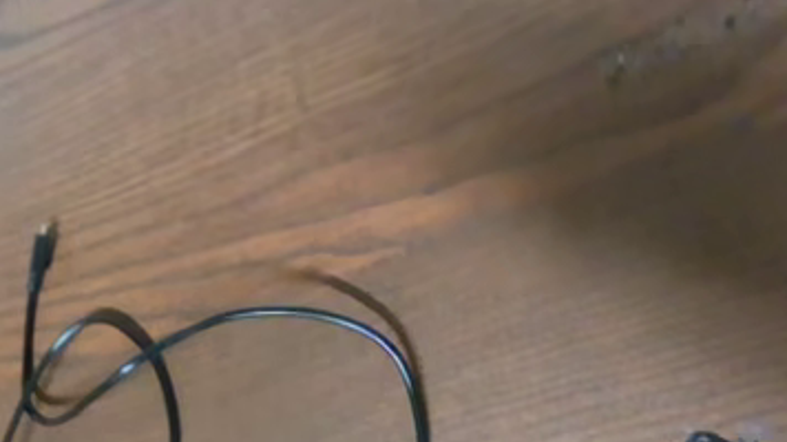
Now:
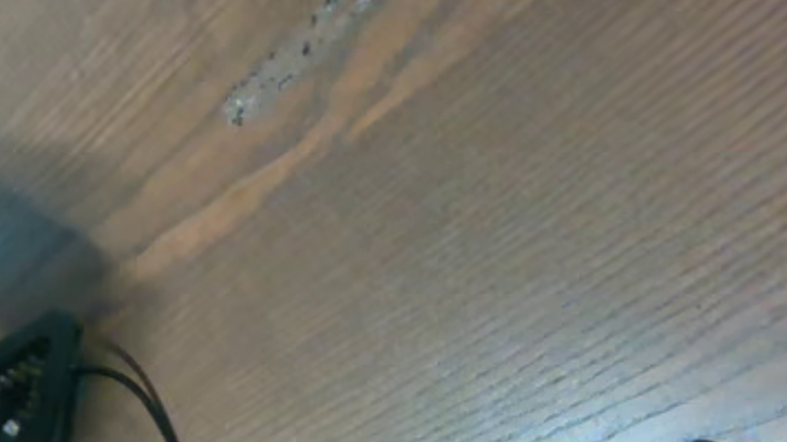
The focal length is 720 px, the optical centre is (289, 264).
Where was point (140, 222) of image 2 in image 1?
[445, 160]
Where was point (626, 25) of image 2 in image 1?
out of view
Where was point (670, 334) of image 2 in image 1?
out of view
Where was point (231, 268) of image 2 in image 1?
[553, 232]
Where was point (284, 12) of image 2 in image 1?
out of view
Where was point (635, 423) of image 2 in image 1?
out of view
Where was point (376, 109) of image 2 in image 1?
out of view
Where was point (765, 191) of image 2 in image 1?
out of view
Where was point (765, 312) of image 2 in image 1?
out of view
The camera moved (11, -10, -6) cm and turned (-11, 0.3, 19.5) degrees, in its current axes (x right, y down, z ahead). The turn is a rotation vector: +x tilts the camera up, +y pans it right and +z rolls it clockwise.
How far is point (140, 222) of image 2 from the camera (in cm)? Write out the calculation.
In image 1: (445, 160)
Lens distortion: small
Without the rotation = (445, 160) rotated by (11, -0.3, -19.5) degrees = (379, -33)
Shift in y = -33 - 222 = -255 px
Pixels from centre = -33 - 264 = -297 px
Depth = (focal length * move down - pixels from centre * move ahead) / shift = (720 * (-10) - (-297) * (-6)) / (-255) = (-7200 - 1782) / (-255) = -8982 / (-255) = 35.2 cm
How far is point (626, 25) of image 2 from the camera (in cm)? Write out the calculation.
In image 1: out of view, so can't triangulate
Depth by eye ≈ 24.7 cm
